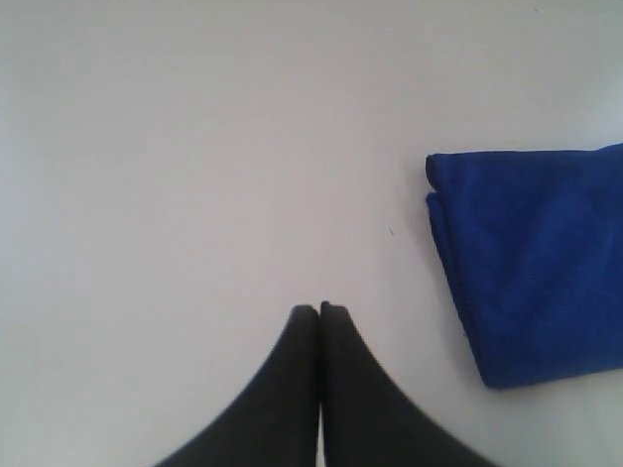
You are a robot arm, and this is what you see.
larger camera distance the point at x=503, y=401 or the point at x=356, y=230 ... The point at x=356, y=230
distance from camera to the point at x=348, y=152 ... 43.8 cm
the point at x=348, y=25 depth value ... 55.6 cm
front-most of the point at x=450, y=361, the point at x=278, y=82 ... The point at x=450, y=361
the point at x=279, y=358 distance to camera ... 9.1 cm
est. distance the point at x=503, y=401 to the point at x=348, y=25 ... 42.7 cm
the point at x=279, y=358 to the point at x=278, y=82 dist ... 43.2 cm
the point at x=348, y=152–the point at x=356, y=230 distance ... 8.7 cm
